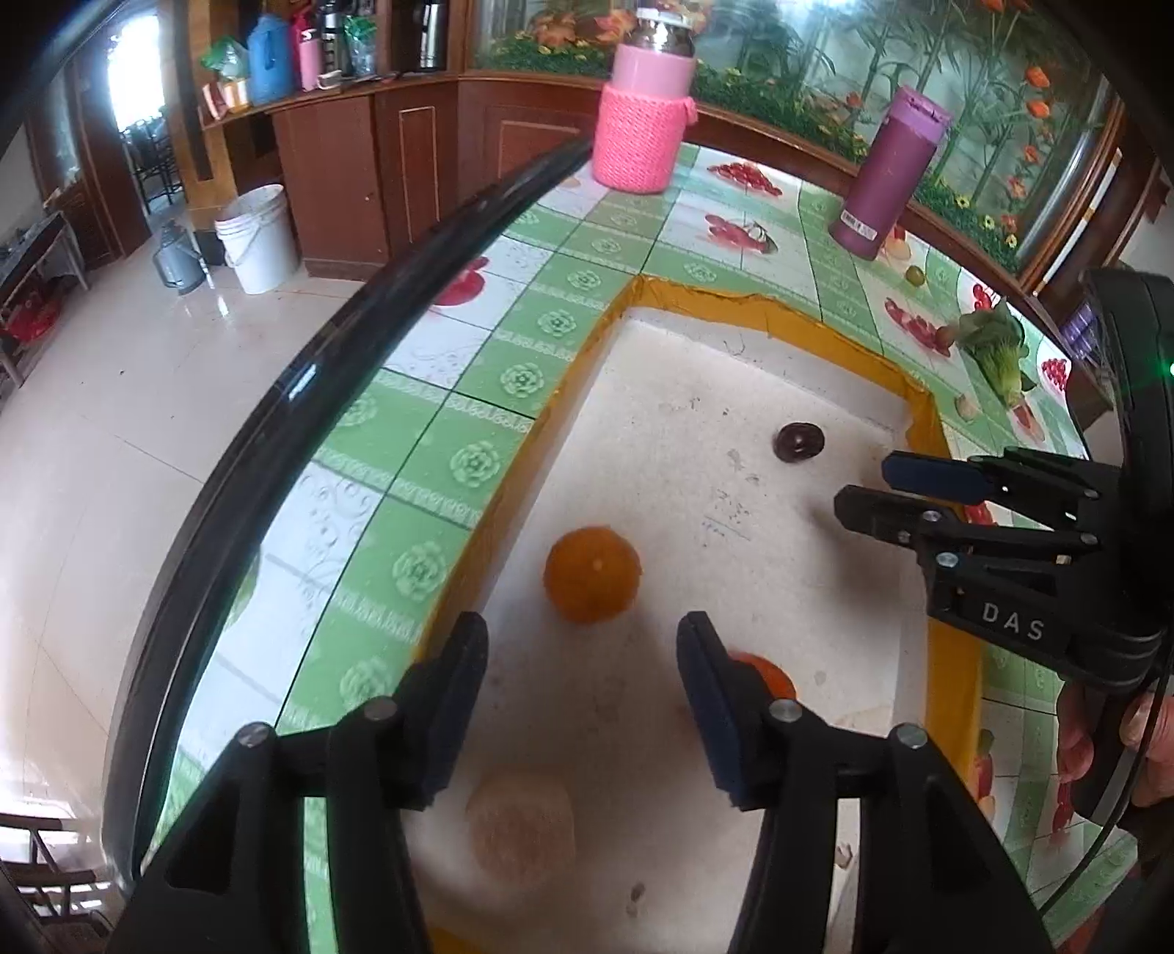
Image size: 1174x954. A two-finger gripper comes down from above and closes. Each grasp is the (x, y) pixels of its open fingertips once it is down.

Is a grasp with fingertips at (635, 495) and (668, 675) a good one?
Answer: No

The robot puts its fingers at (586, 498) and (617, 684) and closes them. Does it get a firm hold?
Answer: Yes

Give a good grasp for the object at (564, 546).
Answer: [[573, 517], [620, 658]]

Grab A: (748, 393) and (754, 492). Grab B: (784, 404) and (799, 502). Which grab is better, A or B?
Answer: B

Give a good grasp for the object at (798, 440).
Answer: [[786, 420], [805, 483]]

